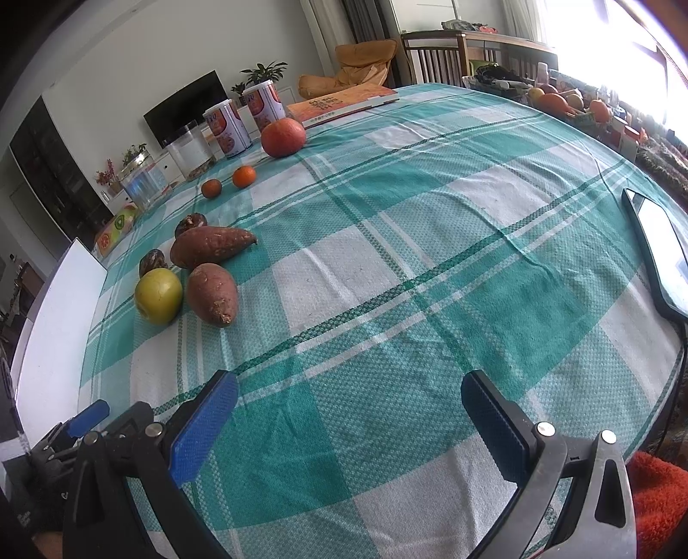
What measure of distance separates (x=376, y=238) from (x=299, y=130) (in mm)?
258

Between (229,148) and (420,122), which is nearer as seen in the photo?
(420,122)

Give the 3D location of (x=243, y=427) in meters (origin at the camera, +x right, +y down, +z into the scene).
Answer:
(-0.061, 0.077, 0.132)

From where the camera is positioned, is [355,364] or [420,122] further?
[420,122]

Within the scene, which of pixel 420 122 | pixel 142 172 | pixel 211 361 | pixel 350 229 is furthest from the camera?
pixel 142 172

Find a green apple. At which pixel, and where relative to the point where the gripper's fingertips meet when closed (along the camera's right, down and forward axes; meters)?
[158,295], offset (-0.162, -0.037, 0.054)

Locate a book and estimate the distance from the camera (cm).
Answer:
(344, 103), 40.9 cm

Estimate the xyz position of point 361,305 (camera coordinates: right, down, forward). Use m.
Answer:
(0.008, 0.006, 0.163)

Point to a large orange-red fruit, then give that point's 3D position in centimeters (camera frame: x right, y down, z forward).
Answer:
[283, 136], at (-9.3, -22.8, 32.4)

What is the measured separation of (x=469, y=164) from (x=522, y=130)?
0.533 ft

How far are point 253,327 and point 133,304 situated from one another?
0.211m

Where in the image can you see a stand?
[658,254]

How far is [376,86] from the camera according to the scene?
44.8cm

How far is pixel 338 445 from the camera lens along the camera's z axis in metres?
0.118

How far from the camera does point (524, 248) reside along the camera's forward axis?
15.5 centimetres

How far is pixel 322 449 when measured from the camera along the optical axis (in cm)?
11.8

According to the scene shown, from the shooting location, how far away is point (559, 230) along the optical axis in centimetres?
15.4

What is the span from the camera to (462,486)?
0.293 feet

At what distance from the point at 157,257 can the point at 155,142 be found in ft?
9.540

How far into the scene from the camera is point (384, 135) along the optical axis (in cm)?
31.2

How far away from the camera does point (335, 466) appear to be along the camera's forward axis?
111mm
